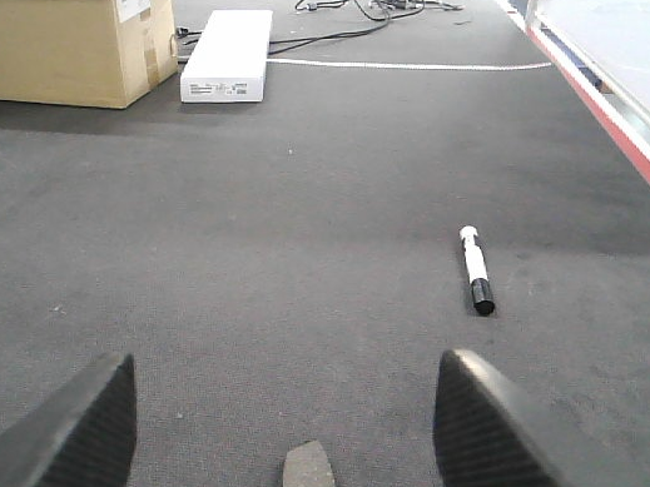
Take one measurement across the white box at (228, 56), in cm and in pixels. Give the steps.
Actual span: about 13.7 cm
Edges: (190, 56), (266, 56)
Span in the image = 266 - 190 = 76 px
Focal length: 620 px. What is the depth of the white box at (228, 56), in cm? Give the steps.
Distance = focal length * actual span / span in the image = 620 * 13.7 / 76 = 111.8 cm
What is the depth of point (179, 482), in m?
0.391
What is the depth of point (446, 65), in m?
1.254
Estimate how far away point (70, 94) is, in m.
1.023
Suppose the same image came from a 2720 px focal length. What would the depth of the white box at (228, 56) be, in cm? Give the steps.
Distance = focal length * actual span / span in the image = 2720 * 13.7 / 76 = 490.3 cm
